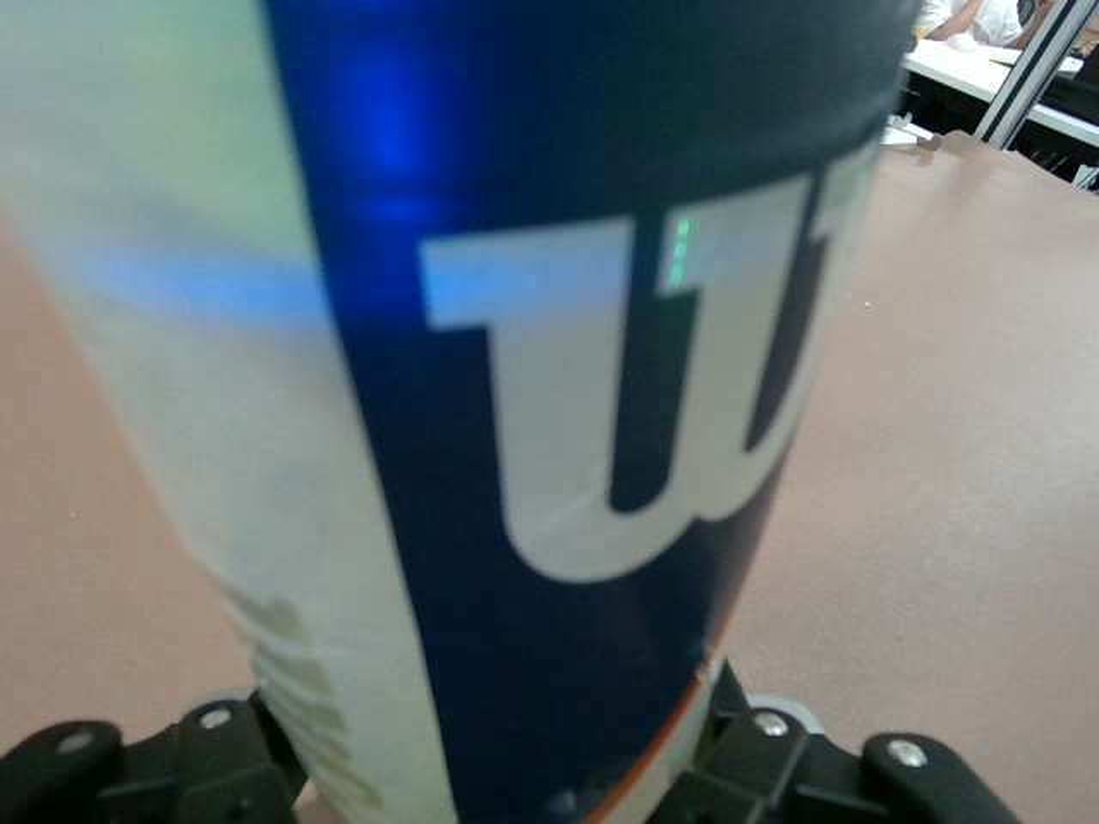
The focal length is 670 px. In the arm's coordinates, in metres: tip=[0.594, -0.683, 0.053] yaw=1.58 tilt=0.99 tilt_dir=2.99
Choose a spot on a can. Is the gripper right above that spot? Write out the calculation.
Can: at (567, 344)
Where the gripper would land: (483, 761)
Error right in the picture: about -0.014 m (measured parallel to the ground, though from here the point appears right of the landing spot)
Error up in the picture: about -0.034 m (measured parallel to the ground, though from here the point appears above the landing spot)
Picture right, in the arm's axes = (cos(yaw), sin(yaw)) = (cos(1.58), sin(1.58)) = (-0.009, 1.000)
Picture up, in the arm's axes = (-sin(yaw), cos(yaw)) = (-1.000, -0.009)
Move = error right * picture right + error up * picture up = -0.014 * (-0.009, 1.000) + (-0.034) * (-1.000, -0.009) = (0.034, -0.014) m
New position = tip + move = (0.594, -0.683) + (0.034, -0.014) = (0.628, -0.697) m
Distance to move = sqrt(0.034^2 + (-0.014)^2) = 0.037 m
Lined up (within 0.02 m)? 0.037 >= 0.02, so no
